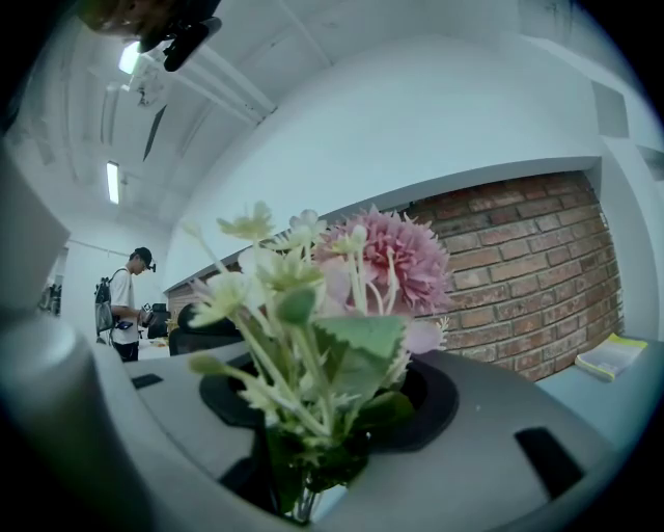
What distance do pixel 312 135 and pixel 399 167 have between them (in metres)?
0.532

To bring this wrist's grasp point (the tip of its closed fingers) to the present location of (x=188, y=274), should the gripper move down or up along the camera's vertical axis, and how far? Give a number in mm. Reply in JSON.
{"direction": "down", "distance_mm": 91}

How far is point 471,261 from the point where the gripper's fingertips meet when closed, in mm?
534

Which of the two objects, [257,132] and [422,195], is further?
[257,132]

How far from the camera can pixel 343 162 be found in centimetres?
53.7

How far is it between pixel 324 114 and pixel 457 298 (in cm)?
105.6

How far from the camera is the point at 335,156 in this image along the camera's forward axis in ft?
1.852

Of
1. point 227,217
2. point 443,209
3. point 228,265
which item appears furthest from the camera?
point 228,265

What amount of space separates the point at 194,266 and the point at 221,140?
1725 millimetres

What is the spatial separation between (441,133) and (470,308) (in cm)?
56.5

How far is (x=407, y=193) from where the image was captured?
0.435 metres

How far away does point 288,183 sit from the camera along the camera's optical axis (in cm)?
67.5

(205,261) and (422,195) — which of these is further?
(205,261)

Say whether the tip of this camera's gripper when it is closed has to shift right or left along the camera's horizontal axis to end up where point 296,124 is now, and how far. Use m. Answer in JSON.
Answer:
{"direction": "left", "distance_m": 0.210}

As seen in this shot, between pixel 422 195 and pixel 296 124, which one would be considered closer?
pixel 422 195

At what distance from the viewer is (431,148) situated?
37.9 cm

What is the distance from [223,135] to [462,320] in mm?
2805

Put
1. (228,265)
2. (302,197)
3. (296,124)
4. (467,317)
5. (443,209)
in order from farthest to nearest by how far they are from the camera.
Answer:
1. (228,265)
2. (296,124)
3. (302,197)
4. (443,209)
5. (467,317)

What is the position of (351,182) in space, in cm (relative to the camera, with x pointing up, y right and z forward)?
(27.0, 7.2, 50.3)

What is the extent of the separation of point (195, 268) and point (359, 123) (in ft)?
5.414

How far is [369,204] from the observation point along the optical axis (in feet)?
1.590

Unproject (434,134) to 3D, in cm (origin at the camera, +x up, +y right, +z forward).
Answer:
(41.9, 34.5, 37.7)

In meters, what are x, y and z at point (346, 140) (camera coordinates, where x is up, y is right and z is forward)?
(0.500, 0.066, 0.557)

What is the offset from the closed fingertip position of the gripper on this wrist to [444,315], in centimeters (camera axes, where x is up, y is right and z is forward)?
(-11.5, 36.0, 30.0)

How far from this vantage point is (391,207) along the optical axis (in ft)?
1.672

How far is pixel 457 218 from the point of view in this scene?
1.415 ft

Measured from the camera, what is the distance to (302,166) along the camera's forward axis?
654 mm
